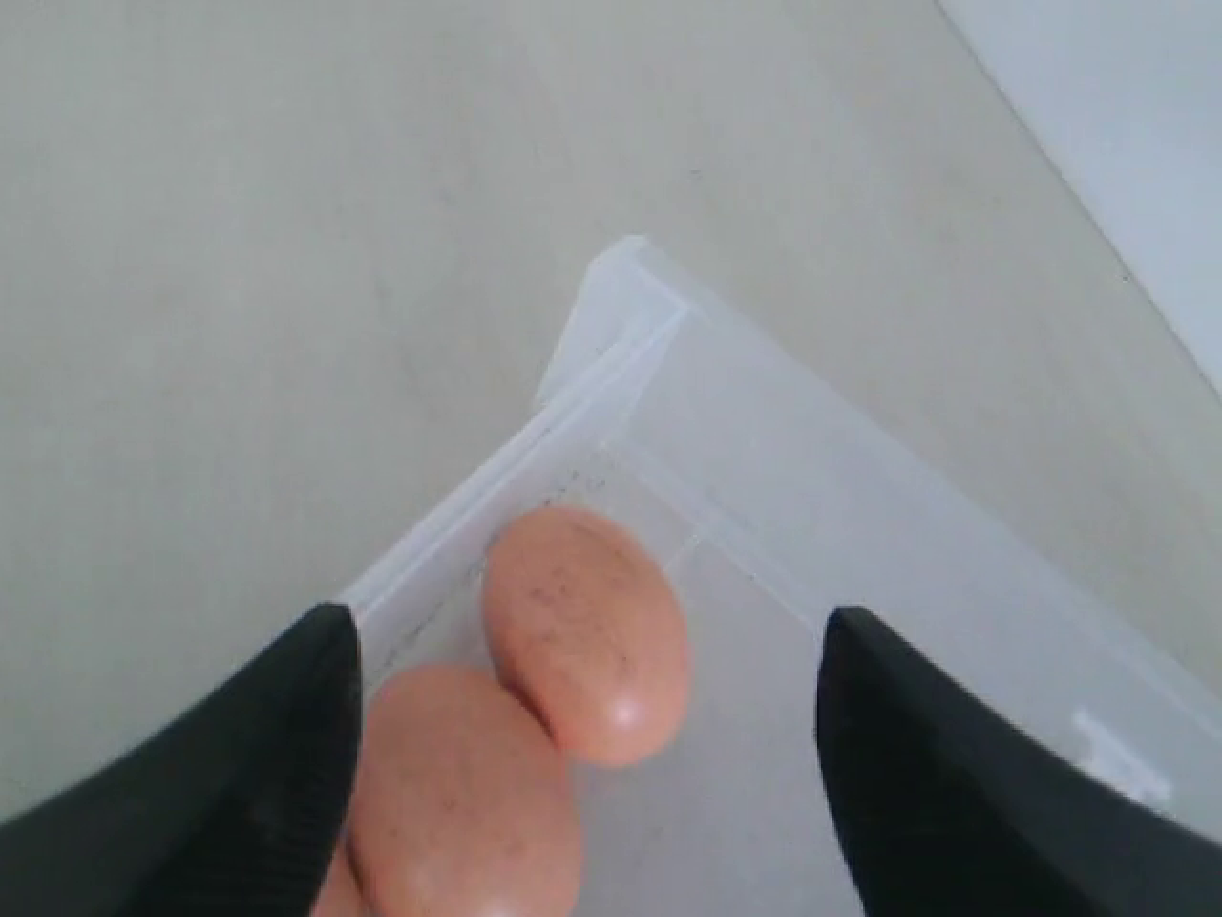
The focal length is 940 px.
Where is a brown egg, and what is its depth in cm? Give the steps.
Location: (583, 616)
Edges: (504, 532), (675, 734)
Span in pixels = √((675 − 504)² + (734 − 532)²) = 265 px
Real span ≈ 5.6 cm
Distance from the camera = focal length × real span ÷ span in pixels = 940 × 5.6 ÷ 265 = 19.9 cm
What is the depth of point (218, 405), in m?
0.246
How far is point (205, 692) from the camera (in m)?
0.208
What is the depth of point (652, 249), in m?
0.331
